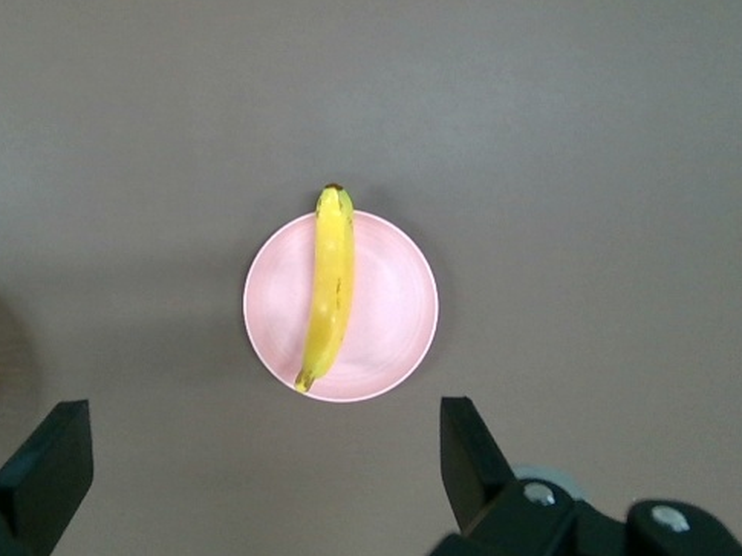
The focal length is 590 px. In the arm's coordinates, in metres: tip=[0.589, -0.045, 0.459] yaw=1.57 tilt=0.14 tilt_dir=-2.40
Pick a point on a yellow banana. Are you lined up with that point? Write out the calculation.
Yellow banana: at (334, 282)
Where the gripper would land: (329, 250)
Error right in the image ~ 0.004 m
Error up in the image ~ -0.030 m
Image right, in the arm's axes = (cos(yaw), sin(yaw)) = (cos(1.57), sin(1.57)) = (0.001, 1.000)
Image up, in the arm's axes = (-sin(yaw), cos(yaw)) = (-1.000, 0.001)
Move = error right * image right + error up * image up = 0.004 * (0.001, 1.000) + (-0.030) * (-1.000, 0.001) = (0.030, 0.004) m
New position = tip + move = (0.589, -0.045) + (0.030, 0.004) = (0.619, -0.041) m
Distance to move = sqrt(0.030**2 + 0.004**2) = 0.030 m
Lined up (within 0.02 m)? 0.030 >= 0.02, so no
